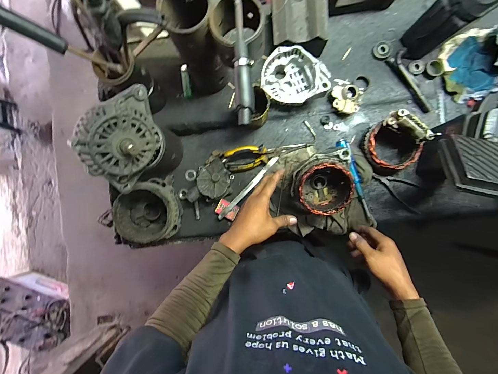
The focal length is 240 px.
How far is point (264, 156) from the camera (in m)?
0.56
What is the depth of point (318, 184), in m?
0.48
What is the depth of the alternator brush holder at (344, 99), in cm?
57.2
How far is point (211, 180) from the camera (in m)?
0.55
